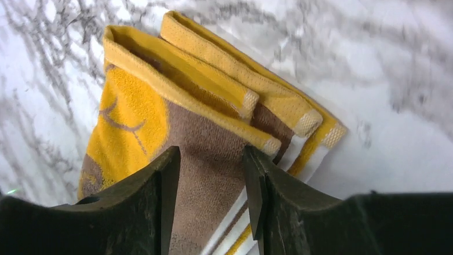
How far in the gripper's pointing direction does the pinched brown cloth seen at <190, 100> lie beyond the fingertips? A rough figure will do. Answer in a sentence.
Looking down the gripper's axis, the fingertips are behind the pinched brown cloth by 2 centimetres.
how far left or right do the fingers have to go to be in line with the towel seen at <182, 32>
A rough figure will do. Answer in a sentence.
Seen from the wrist camera, the towel seen at <182, 32> is offset from the fingertips by 2 centimetres left.
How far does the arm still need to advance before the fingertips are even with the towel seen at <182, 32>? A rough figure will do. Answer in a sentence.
The towel seen at <182, 32> lies ahead of the gripper tips, along the gripper axis, by 6 centimetres.
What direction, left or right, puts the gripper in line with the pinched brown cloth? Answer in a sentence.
For alignment with the pinched brown cloth, the direction of travel is left.
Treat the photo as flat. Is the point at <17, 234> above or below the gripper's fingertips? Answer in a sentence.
The point at <17, 234> appears below the gripper's fingertips in the photo.
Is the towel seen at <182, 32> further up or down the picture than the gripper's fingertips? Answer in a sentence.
The towel seen at <182, 32> is further up in the picture.
